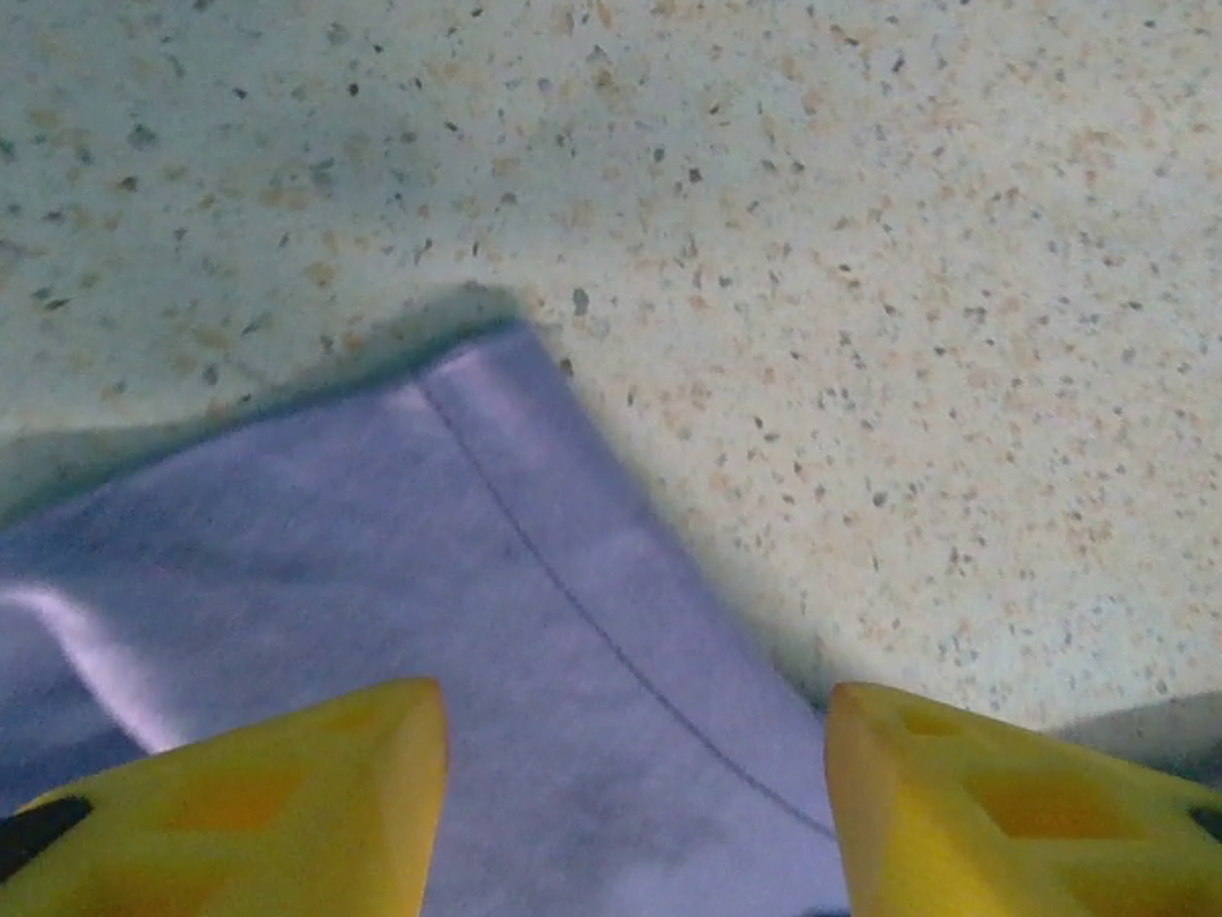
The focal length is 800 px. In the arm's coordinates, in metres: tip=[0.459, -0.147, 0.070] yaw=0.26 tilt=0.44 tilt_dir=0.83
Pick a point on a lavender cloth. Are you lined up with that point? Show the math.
Lavender cloth: pixel (440, 524)
Where the gripper would land: (521, 553)
Offset right in the picture ≈ -0.015 m
Offset up in the picture ≈ 0.007 m
Picture right, in the arm's axes = (cos(yaw), sin(yaw)) = (cos(0.26), sin(0.26)) = (0.966, 0.257)
Picture up, in the arm's axes = (-sin(yaw), cos(yaw)) = (-0.257, 0.966)
Move = offset right × picture right + offset up × picture up = -0.015 × (0.966, 0.257) + 0.007 × (-0.257, 0.966) = (-0.016, 0.003) m
Goal = tip + move = (0.459, -0.147) + (-0.016, 0.003) = (0.443, -0.144) m
Distance to move = √((-0.016)² + 0.003²) = 0.016 m
Lined up (within 0.02 m)? 0.016 < 0.02, so yes
